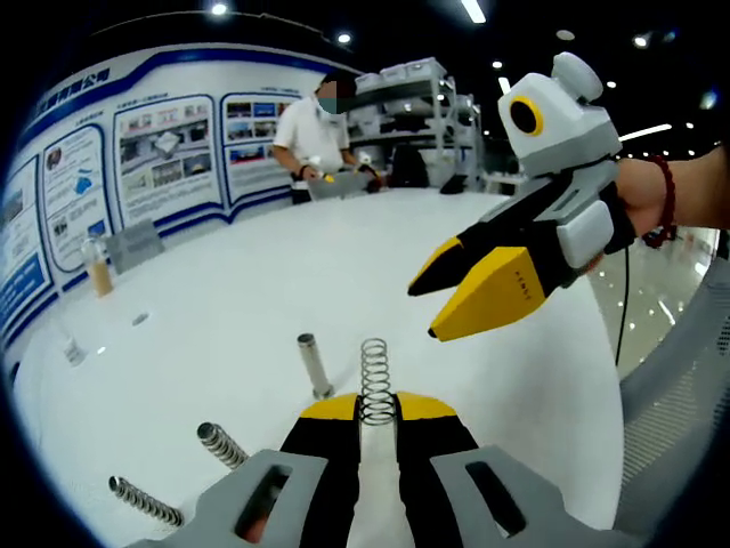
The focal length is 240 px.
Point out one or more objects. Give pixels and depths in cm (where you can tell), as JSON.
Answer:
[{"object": "bare pin", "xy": [311, 367], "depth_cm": 15.4}, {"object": "spring", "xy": [378, 378]}]

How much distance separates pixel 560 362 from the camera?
166 millimetres

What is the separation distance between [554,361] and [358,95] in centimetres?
282.1

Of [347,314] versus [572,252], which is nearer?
[572,252]

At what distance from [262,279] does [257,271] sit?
4.9 centimetres

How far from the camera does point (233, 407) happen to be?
156 mm

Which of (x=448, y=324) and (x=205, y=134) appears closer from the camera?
(x=448, y=324)

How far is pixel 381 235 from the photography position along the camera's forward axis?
0.55m

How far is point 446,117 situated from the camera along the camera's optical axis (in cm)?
253.9

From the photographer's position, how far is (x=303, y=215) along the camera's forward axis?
0.90m

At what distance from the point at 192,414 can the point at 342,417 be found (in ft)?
0.55

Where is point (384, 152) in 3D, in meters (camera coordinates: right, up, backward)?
(0.183, 1.683, -2.881)

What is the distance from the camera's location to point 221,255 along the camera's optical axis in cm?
53.7

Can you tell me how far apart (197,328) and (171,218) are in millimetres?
1908

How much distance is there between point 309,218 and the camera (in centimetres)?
82.4

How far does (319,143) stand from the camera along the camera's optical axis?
1246mm

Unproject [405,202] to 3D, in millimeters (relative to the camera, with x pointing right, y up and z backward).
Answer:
(150, 337, -1010)

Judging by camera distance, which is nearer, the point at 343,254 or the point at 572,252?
the point at 572,252
